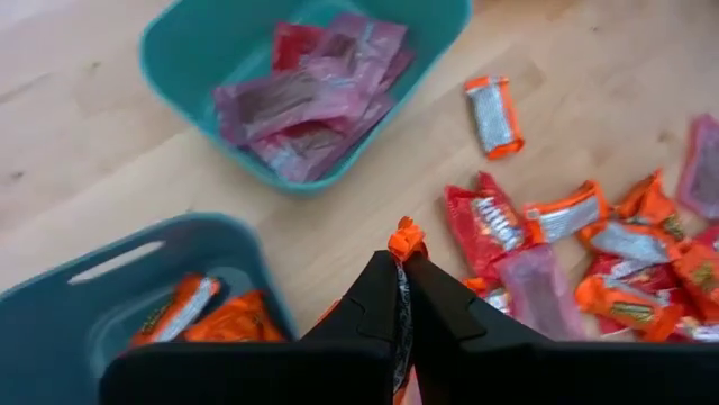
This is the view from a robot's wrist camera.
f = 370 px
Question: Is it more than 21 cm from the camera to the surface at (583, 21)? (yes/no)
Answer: Yes

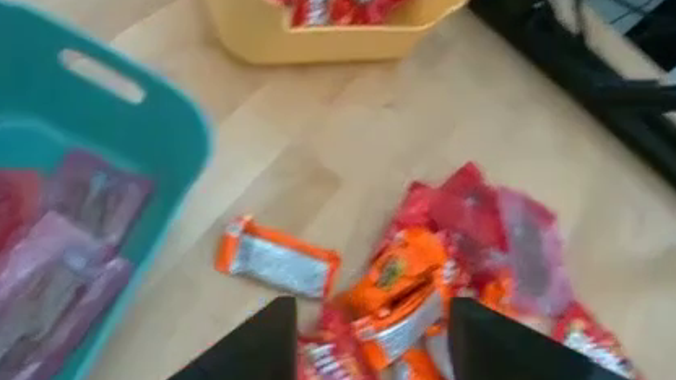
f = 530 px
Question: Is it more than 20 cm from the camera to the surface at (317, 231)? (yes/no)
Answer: Yes

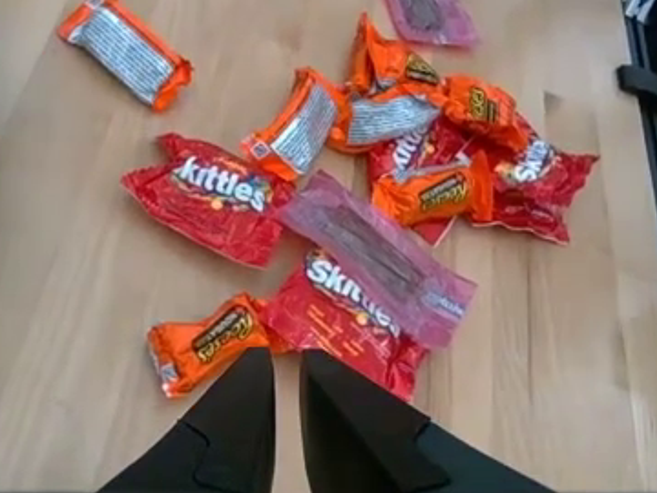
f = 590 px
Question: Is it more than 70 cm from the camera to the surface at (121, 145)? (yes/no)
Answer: No

